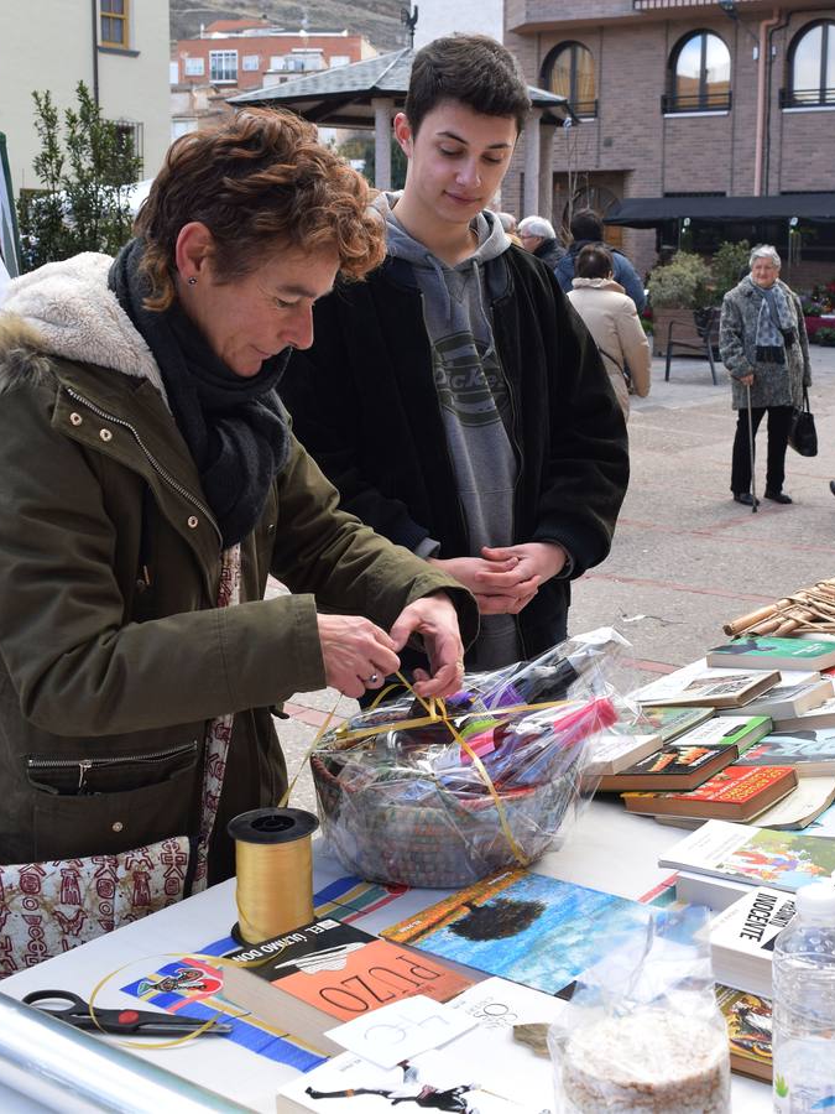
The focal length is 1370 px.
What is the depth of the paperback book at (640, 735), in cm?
223.5
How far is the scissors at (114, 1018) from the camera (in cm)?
151.7
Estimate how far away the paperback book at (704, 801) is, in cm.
210.1
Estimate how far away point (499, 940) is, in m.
1.693
